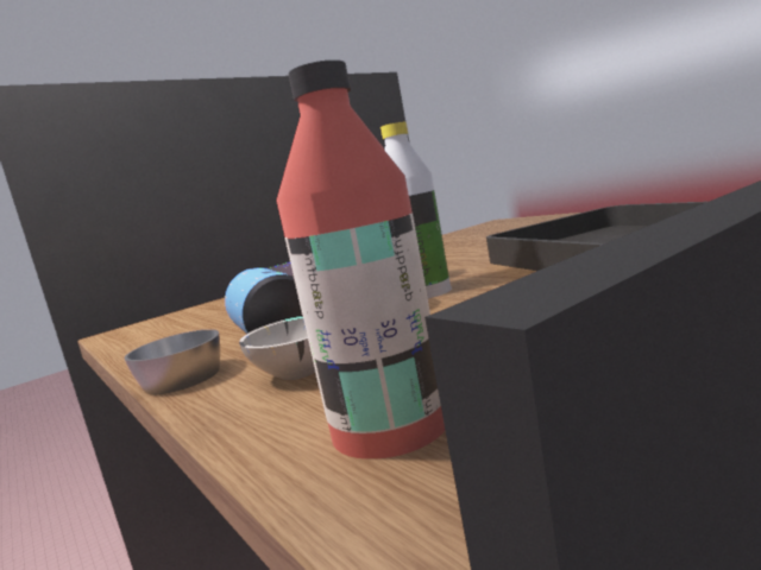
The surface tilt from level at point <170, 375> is 76 degrees.
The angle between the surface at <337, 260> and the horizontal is 90 degrees.
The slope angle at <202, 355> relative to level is 79 degrees.
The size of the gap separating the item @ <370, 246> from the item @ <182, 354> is 179mm.
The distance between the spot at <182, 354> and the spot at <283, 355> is 107mm.
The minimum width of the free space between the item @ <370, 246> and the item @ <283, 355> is 71mm.
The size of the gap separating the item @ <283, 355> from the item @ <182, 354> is 43mm.
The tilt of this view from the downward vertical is 79 degrees.
